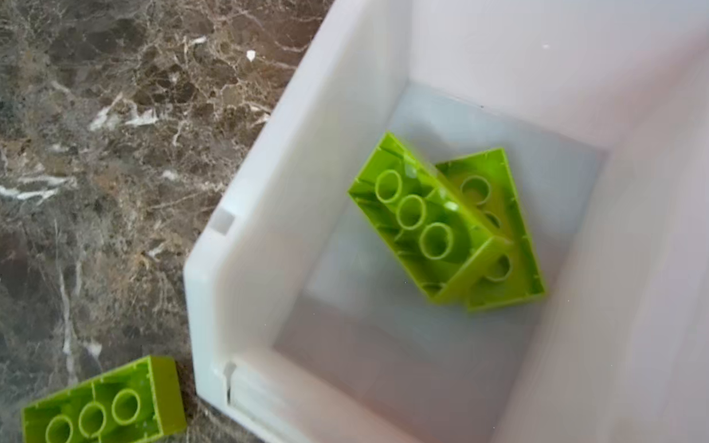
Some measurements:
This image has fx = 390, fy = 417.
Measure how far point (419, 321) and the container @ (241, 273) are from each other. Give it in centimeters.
~8.6 centimeters
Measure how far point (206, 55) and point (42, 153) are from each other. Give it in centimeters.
~11.4 centimeters
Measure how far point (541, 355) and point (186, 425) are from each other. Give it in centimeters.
~15.2 centimeters
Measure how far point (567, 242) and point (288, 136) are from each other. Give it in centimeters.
~12.9 centimeters
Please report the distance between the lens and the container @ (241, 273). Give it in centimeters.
~11.9 centimeters
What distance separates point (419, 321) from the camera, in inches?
~6.7 inches
